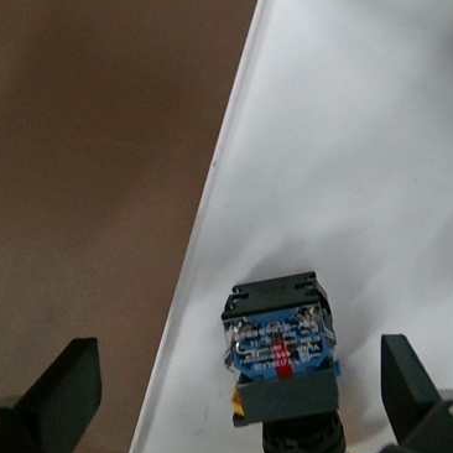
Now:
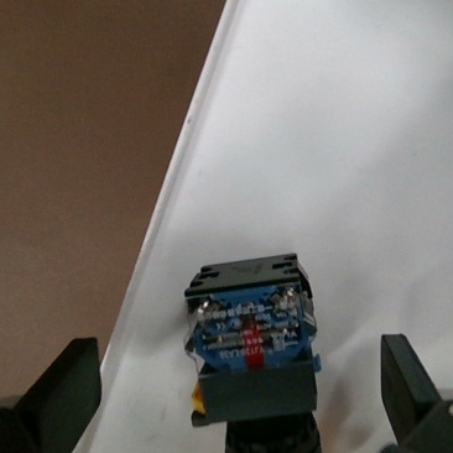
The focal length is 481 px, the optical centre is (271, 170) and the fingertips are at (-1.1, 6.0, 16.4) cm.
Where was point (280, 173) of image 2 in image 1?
[297, 203]
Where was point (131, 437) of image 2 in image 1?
[181, 433]
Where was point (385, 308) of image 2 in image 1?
[394, 315]
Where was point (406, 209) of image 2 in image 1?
[410, 228]
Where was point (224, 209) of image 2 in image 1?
[250, 237]
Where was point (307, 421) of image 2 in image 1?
[332, 418]
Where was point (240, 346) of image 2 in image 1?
[271, 359]
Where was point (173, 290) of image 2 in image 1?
[210, 308]
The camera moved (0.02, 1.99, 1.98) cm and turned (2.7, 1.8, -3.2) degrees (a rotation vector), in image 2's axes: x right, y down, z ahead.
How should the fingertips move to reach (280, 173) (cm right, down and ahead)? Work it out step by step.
Same point in image 1: (297, 203)
Lens distortion: small
Without the rotation = (297, 203) rotated by (-2.7, -1.8, 3.2) degrees = (279, 227)
Shift in y = 227 − 173 = 54 px
Pixels from centre = 227 − 170 = 57 px
Depth = (focal length × move down − pixels from centre × move ahead) ÷ shift = (481 × 1.99 − 57 × 1.98) ÷ 54 = (957.19 − 112.86) ÷ 54 = 844.33 ÷ 54 = 15.6 cm
Right of the camera = (x − centre x) × depth ÷ focal length = (280 − 271) × 15.6 ÷ 481 = 0.3 cm
Down from the camera = (y − centre y) × depth ÷ focal length = (173 − 170) × 15.6 ÷ 481 = 0.1 cm
From the fingertips = (right, down, depth) − fingertips = (0.3, 0.1, 15.6) − (-1.1, 6.0, 16.4) = (1.4, -5.9, -0.8) cm
Would the fingertips close on that exact spot? no
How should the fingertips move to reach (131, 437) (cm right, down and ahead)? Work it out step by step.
Same point in image 1: (181, 433)
Lens distortion: small
Without the rotation = (181, 433) rotated by (-2.7, -1.8, 3.2) degrees = (147, 459)
Shift in y = 459 − 437 = 22 px
Pixels from centre = 459 − 170 = 289 px
Depth = (focal length × move down − pixels from centre × move ahead) ÷ shift = (481 × 1.99 − 289 × 1.98) ÷ 22 = (957.19 − 572.22) ÷ 22 = 384.97 ÷ 22 = 17.5 cm
Right of the camera = (x − centre x) × depth ÷ focal length = (131 − 271) × 17.5 ÷ 481 = -5.1 cm
Down from the camera = (y − centre y) × depth ÷ focal length = (437 − 170) × 17.5 ÷ 481 = 9.7 cm
From the fingertips = (right, down, depth) − fingertips = (-5.1, 9.7, 17.5) − (-1.1, 6.0, 16.4) = (-4.0, 3.7, 1.1) cm
Would the fingertips close on that exact spot? no
